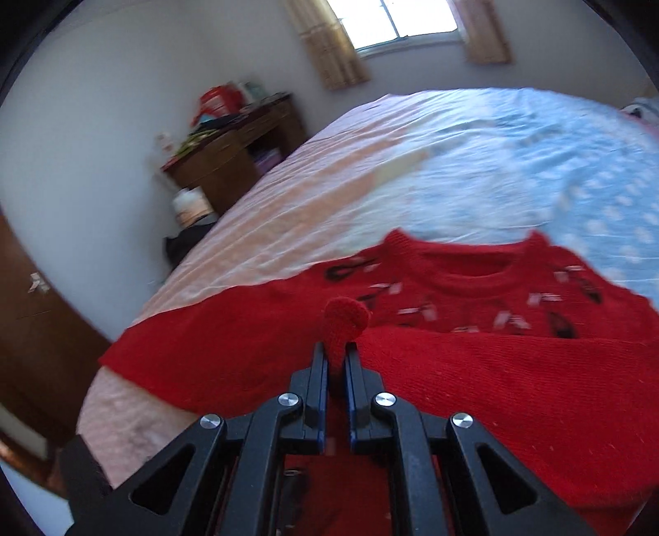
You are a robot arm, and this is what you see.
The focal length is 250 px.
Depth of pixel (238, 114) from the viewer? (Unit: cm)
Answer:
roughly 141.7cm
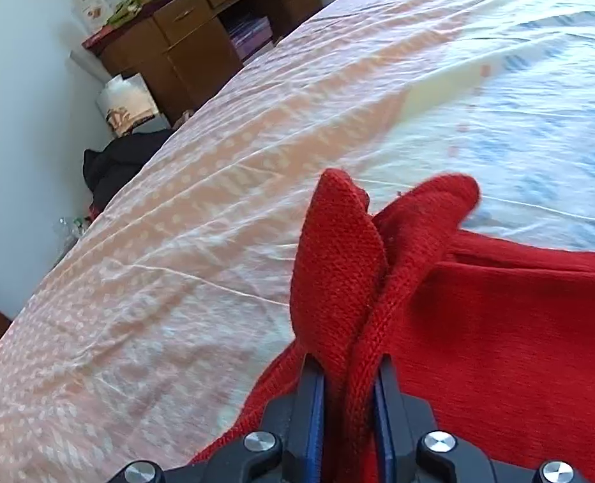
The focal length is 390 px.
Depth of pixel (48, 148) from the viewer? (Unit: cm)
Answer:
roughly 159.5cm
